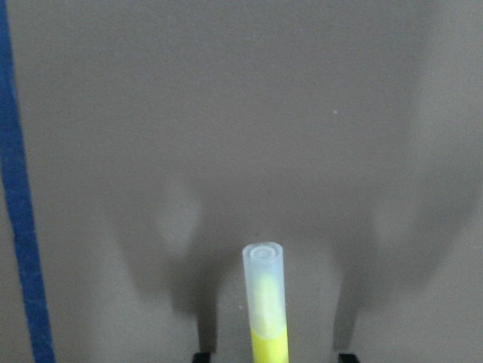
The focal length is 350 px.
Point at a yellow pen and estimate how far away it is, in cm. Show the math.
Location: (262, 257)
Edge pixels: (247, 304), (285, 302)
Size in pixels = √((285 - 247)² + (304 - 302)²) = 38 px
Physical size ≈ 1.6 cm
Distance from the camera = focal length · physical size / size in pixels = 350 · 1.6 / 38 = 14.7 cm
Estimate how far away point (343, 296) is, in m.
0.153
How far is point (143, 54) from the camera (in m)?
0.119
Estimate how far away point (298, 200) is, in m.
0.138
